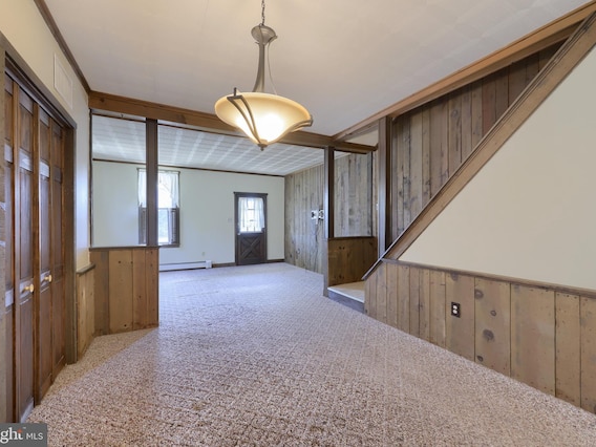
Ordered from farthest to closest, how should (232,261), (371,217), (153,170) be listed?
1. (232,261)
2. (371,217)
3. (153,170)

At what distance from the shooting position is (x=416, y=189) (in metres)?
3.60

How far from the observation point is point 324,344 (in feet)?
8.95

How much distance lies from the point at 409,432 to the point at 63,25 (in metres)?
3.41

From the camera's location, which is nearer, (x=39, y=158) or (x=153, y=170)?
(x=39, y=158)

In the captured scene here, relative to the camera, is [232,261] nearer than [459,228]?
No

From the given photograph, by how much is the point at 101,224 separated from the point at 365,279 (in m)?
5.82

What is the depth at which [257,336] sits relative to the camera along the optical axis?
9.67ft

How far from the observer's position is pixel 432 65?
243 cm

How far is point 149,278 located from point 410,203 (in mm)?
3355

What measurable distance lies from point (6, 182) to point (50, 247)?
83 centimetres

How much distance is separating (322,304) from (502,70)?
344cm

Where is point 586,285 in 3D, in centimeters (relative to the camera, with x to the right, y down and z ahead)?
(184, 40, 171)

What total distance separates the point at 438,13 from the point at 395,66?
632mm

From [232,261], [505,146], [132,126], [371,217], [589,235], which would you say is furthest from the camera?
[232,261]

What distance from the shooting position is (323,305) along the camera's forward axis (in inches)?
159

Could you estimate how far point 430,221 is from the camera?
2.70m

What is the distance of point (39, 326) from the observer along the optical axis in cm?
195

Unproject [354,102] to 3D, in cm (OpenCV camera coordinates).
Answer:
(66, -139, 321)

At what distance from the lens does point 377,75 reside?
2.59 meters

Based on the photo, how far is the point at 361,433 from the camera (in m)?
1.55

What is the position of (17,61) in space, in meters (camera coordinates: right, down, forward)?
(-1.41, -0.82, 1.49)

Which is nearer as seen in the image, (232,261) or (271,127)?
(271,127)
